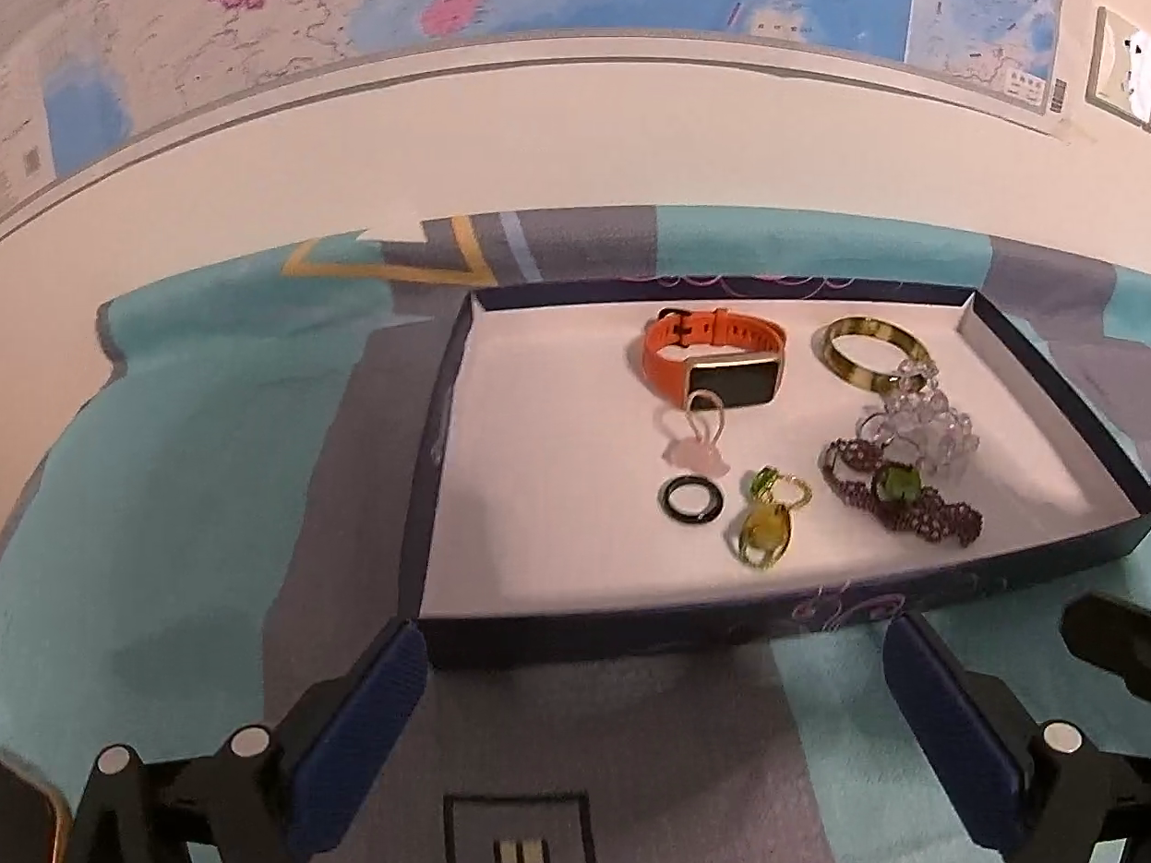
<question>Find a green stone and give the pixel.</question>
<answer>x=903, y=502</answer>
<question>Can the camera see the pink charm right now?</question>
<answer>Yes</answer>
<question>Locate the orange smartwatch with one point.</question>
<answer>x=723, y=359</answer>
